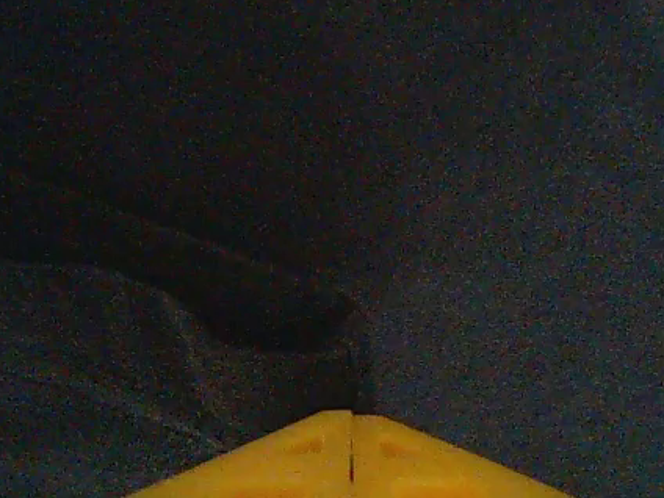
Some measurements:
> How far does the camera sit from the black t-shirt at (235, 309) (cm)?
~12.2 centimetres
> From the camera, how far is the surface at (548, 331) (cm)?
~12.6 centimetres
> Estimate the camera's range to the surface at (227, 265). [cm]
~11.9 centimetres
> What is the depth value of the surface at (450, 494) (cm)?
~7.2 centimetres
